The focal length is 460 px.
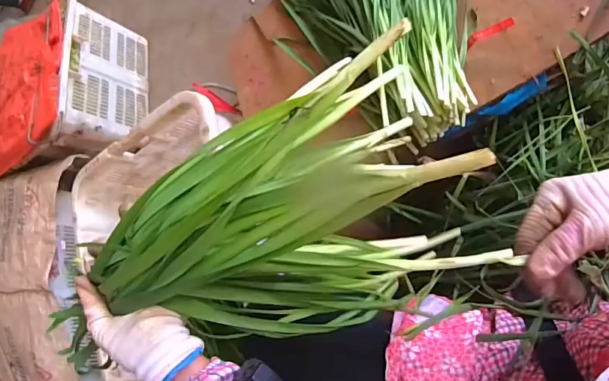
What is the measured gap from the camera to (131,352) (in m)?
0.314

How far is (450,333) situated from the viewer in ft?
1.647

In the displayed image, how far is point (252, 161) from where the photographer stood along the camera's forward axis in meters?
0.254

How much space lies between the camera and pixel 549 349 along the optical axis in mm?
405

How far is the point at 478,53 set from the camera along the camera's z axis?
0.561 m

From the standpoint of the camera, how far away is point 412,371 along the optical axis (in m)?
0.459

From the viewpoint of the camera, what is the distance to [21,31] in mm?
1282

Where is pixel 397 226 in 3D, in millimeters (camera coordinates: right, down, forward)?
(180, 71, 893)

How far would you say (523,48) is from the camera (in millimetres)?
529

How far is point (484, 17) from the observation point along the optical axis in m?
0.565

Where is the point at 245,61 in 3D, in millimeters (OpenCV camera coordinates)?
(-106, -224, 789)
